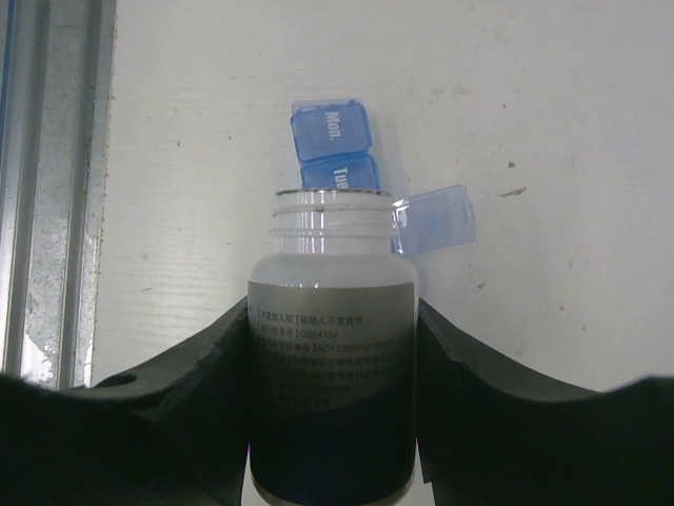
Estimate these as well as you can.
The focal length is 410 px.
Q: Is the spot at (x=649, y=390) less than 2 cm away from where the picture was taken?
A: No
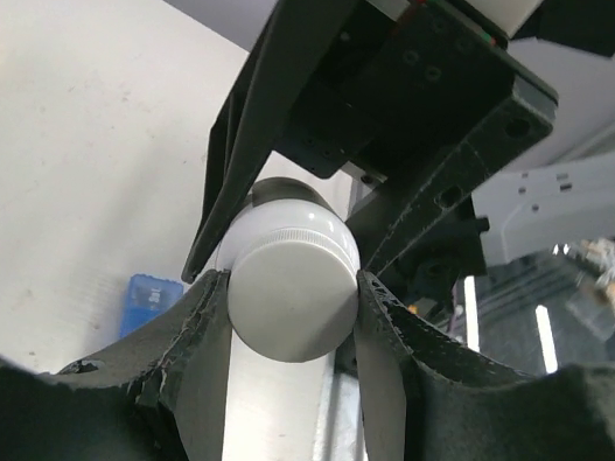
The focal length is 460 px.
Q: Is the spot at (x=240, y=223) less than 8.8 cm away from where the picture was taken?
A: No
